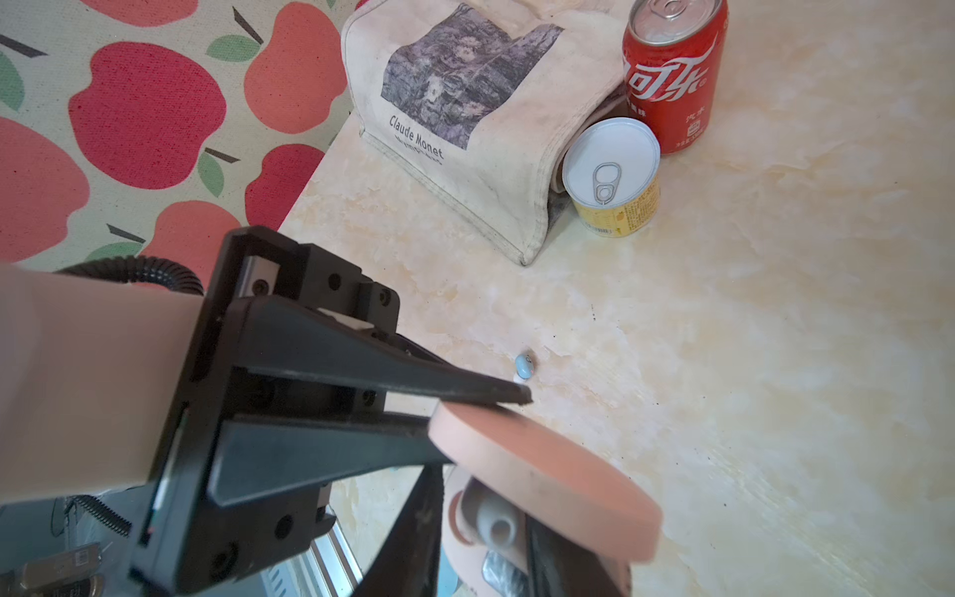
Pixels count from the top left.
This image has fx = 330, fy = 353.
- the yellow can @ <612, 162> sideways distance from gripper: right 10.4cm
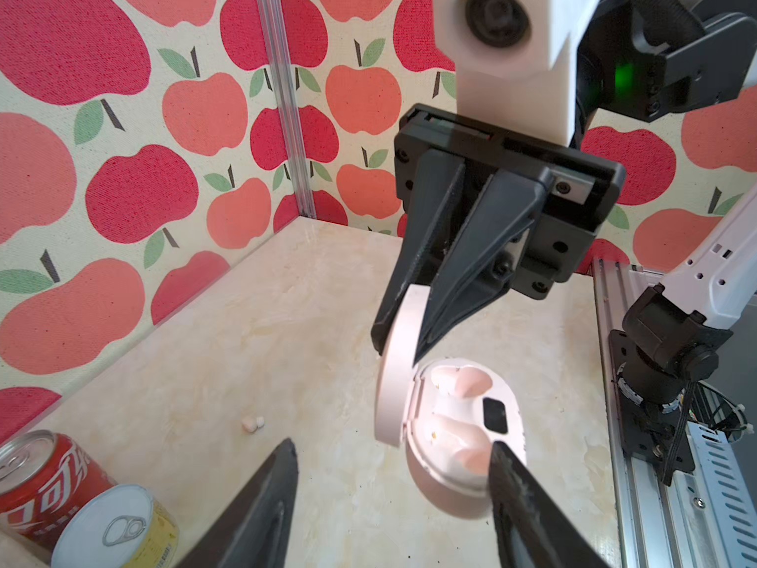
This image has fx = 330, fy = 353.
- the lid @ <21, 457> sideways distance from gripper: left 33.1cm
